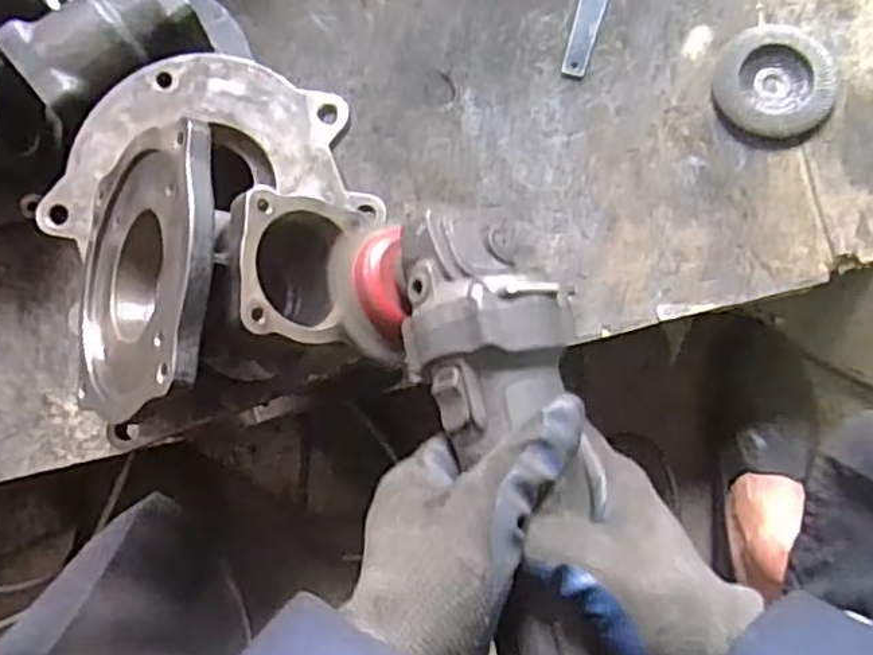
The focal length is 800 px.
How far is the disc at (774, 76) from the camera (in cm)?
64.8
